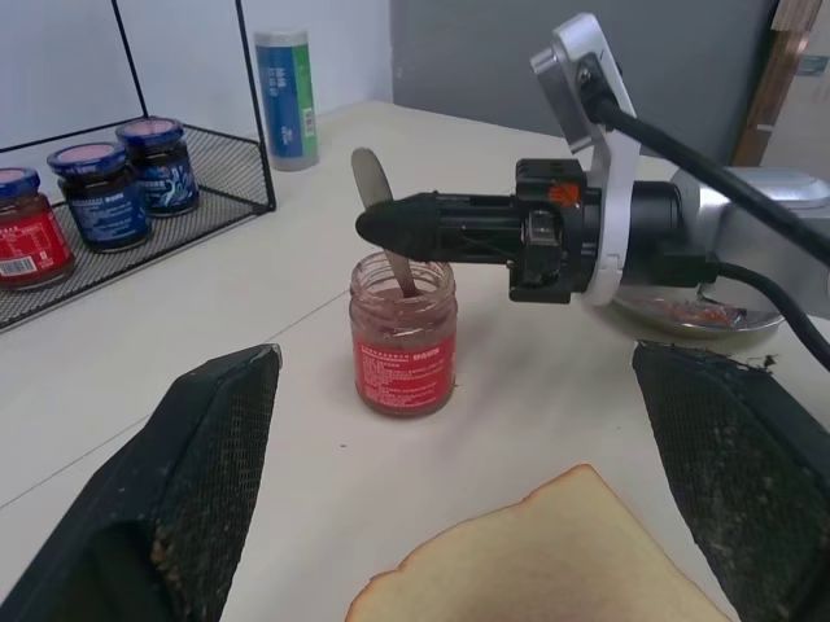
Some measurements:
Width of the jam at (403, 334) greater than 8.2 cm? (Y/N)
N.
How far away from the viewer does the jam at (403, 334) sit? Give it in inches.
About 9.6 in.
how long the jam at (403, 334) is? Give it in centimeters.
About 8.7 cm.
